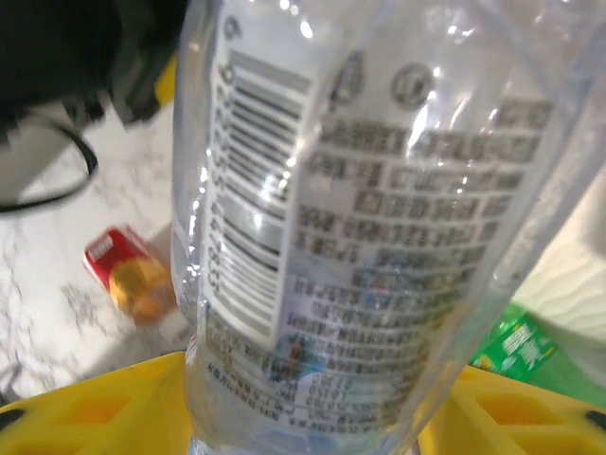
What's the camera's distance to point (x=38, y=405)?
About 6.5 centimetres.
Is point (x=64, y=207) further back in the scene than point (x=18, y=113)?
Yes.
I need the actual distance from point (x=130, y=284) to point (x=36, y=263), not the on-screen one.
About 18.8 centimetres.
